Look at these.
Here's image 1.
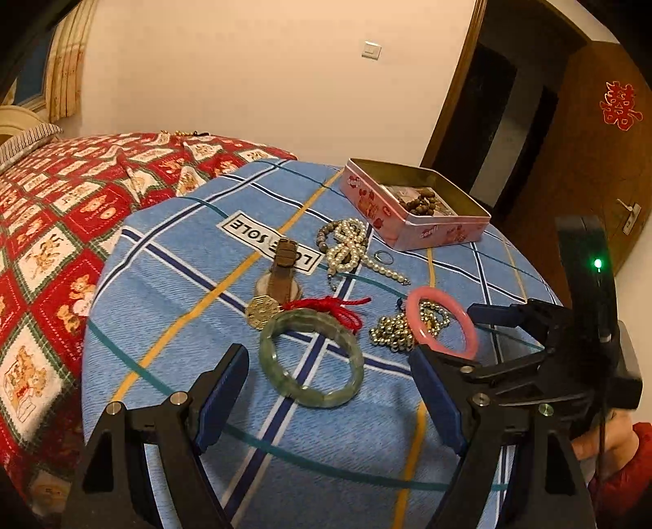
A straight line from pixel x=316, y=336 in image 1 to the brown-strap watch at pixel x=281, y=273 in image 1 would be 5.4 centimetres long.
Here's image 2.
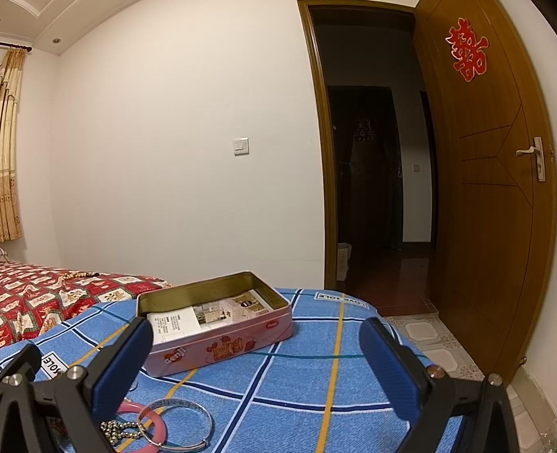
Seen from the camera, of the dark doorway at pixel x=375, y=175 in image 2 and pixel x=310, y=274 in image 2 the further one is the dark doorway at pixel x=375, y=175 in image 2.
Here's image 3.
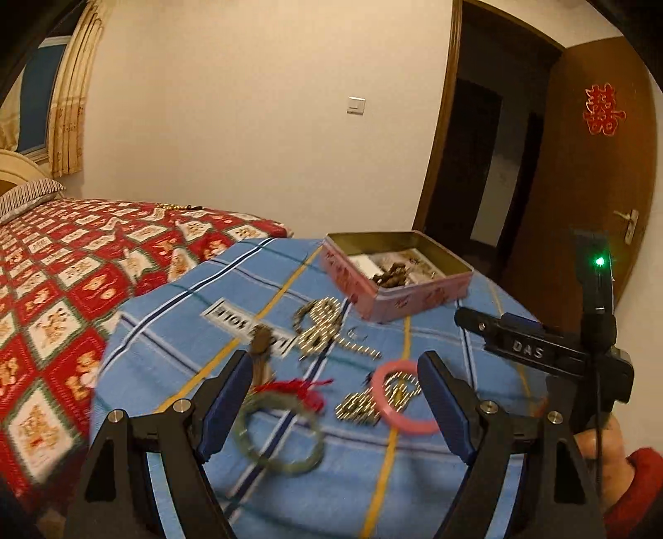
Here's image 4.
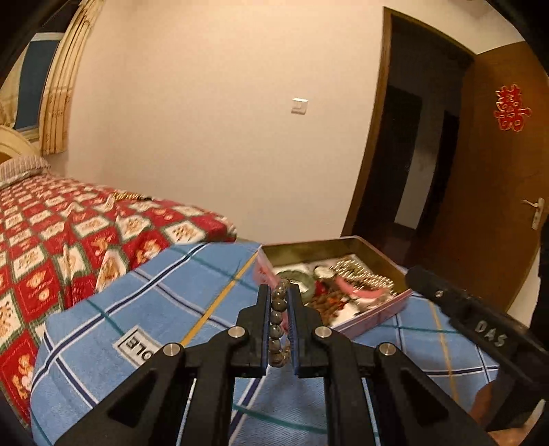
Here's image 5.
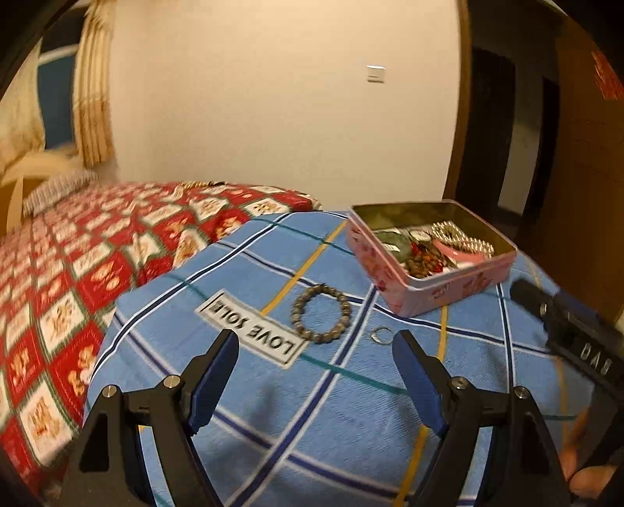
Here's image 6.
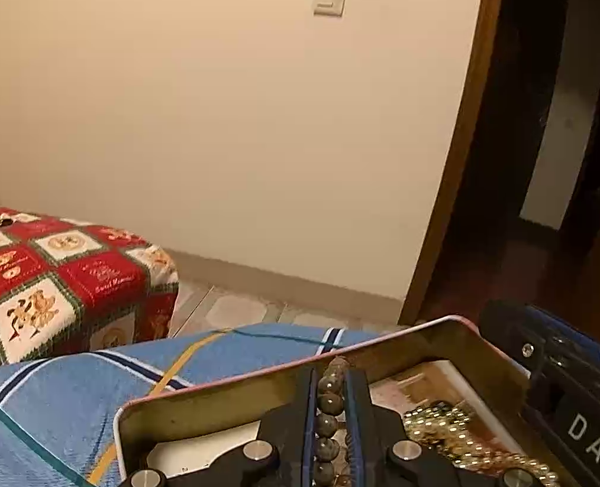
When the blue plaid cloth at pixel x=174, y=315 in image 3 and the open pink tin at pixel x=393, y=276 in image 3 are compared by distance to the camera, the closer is the blue plaid cloth.
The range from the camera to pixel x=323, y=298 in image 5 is 23.3 centimetres.
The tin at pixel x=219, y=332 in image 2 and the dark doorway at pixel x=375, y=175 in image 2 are 286.9 centimetres apart.
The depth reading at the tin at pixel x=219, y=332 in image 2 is 25.6 centimetres.
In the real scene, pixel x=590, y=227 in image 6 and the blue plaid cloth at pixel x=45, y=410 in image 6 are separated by 340.1 centimetres, point to point.
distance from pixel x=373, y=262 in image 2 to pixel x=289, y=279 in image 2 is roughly 146.7 centimetres
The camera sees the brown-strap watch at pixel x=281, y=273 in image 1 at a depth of 18.4 centimetres.
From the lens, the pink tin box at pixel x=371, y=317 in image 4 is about 21.0 centimetres away.
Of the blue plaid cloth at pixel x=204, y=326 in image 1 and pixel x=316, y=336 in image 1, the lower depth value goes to the blue plaid cloth at pixel x=204, y=326 in image 1.
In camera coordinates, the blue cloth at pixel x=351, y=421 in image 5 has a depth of 13.4 centimetres.
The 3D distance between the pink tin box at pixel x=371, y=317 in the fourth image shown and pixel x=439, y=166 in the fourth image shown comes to 326.6 centimetres.
